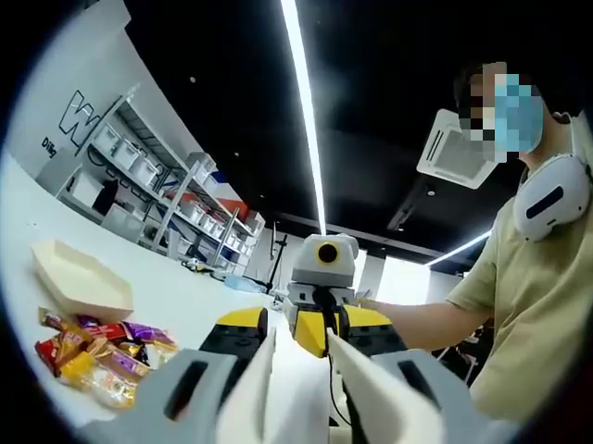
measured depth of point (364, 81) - 142 centimetres
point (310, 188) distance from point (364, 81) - 232 centimetres
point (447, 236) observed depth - 338 centimetres
